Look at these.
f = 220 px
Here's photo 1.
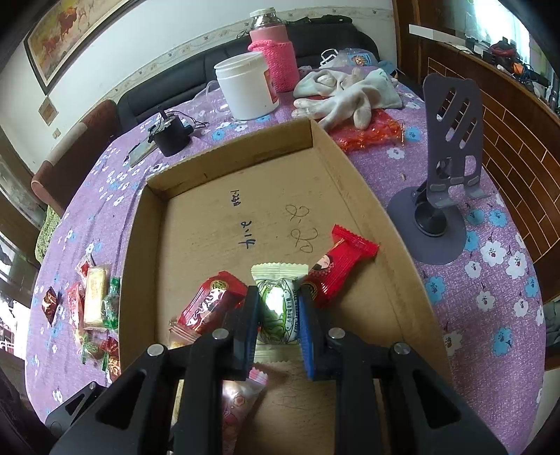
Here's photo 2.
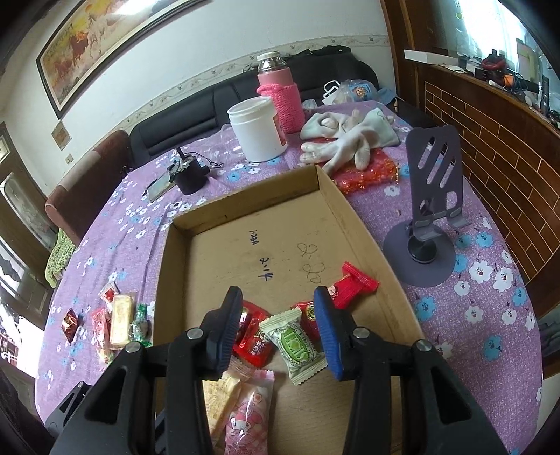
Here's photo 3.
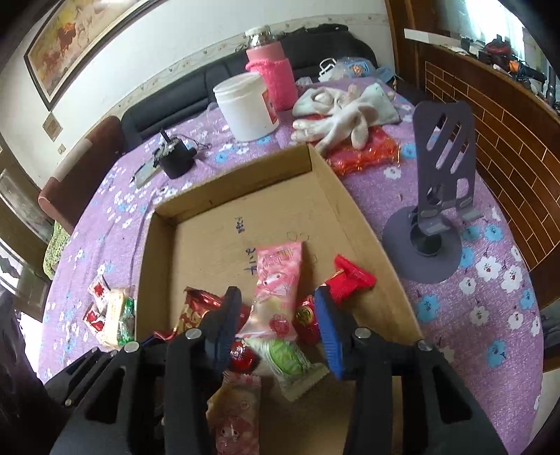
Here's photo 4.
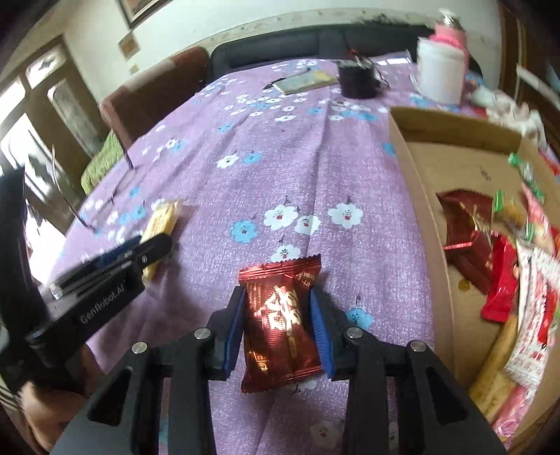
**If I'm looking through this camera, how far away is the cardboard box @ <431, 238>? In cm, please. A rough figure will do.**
10 cm

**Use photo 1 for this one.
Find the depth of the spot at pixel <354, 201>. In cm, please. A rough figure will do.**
16 cm

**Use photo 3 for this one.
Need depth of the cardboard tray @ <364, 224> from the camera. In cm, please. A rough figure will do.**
15 cm

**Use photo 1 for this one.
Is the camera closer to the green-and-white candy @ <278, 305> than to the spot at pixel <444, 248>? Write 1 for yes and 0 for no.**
1

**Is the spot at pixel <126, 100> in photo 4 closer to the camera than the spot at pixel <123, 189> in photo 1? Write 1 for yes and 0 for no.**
0

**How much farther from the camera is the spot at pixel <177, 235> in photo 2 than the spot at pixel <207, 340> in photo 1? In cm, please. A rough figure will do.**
19 cm

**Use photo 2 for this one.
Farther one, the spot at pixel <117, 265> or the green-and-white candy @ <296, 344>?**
The spot at pixel <117, 265>

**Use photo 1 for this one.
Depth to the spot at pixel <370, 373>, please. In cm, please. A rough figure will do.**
5 cm

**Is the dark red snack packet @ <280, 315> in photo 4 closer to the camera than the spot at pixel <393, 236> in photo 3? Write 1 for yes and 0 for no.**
1

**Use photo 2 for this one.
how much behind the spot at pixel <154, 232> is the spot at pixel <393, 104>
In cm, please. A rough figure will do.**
58 cm

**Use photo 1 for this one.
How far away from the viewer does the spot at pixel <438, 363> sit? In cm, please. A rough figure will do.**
8 cm

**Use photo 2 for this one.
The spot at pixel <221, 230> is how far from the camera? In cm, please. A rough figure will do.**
28 cm

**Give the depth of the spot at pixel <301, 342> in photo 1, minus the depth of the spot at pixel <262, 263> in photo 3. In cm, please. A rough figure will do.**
-8 cm

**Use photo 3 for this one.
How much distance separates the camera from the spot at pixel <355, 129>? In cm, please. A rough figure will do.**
24 cm

